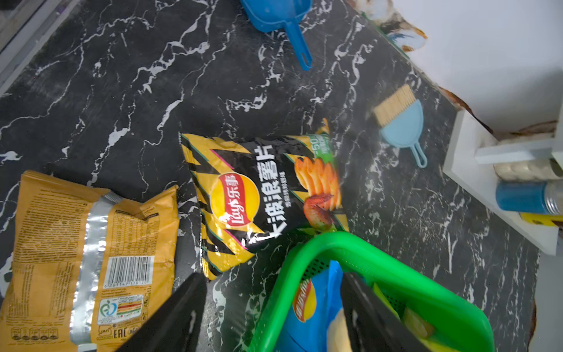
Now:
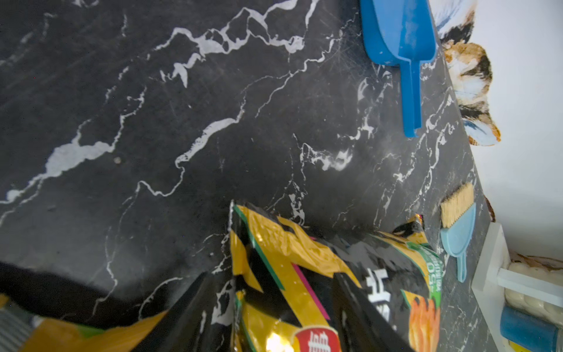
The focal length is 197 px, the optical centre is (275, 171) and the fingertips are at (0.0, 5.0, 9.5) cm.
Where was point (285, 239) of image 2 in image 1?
[206, 141]
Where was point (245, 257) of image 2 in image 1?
[191, 154]
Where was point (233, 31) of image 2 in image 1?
[165, 57]
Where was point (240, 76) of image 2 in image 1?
[176, 77]
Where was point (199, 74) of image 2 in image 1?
[155, 84]
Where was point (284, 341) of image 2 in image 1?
[213, 181]
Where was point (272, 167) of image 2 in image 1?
[210, 118]
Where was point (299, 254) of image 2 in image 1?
[213, 145]
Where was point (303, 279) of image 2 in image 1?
[216, 154]
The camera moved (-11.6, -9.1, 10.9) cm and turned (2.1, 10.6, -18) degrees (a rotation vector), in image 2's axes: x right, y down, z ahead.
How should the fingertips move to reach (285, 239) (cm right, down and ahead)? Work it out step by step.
In image 1: (206, 141)
Lens distortion: small
With the camera's turn undone = (206, 141) rotated by (-2.1, -10.6, 18) degrees = (176, 119)
Disparity in y = 119 - 239 = -120 px
Pixels from centre = 119 - 171 = -52 px
Depth = (focal length * move down - pixels from centre * move ahead) / disparity = (197 * (-9.1) - (-52) * 10.9) / (-120) = (-1792.7 - (-566.8)) / (-120) = -1225.9 / (-120) = 10.2 cm
Right of the camera ≈ 0.5 cm
Down from the camera ≈ 3.3 cm
Offset = (right, down, depth) - fingertips = (0.5, 3.3, 10.2) - (0.0, 5.0, 9.5) = (0.5, -1.7, 0.7) cm
If I closed now, would that point be between the fingertips? maybe
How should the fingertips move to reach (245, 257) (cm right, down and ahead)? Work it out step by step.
In image 1: (191, 154)
Lens distortion: small
With the camera's turn undone = (191, 154) rotated by (-2.1, -10.6, 18) degrees = (154, 126)
Disparity in y = 126 - 257 = -131 px
Pixels from centre = 126 - 171 = -45 px
Depth = (focal length * move down - pixels from centre * move ahead) / disparity = (197 * (-9.1) - (-45) * 10.9) / (-131) = (-1792.7 - (-490.5)) / (-131) = -1302.2 / (-131) = 9.9 cm
Right of the camera ≈ -1.5 cm
Down from the camera ≈ 4.0 cm
Offset = (right, down, depth) - fingertips = (-1.5, 4.0, 9.9) - (0.0, 5.0, 9.5) = (-1.5, -1.0, 0.4) cm
If I closed now, would that point be between the fingertips? maybe
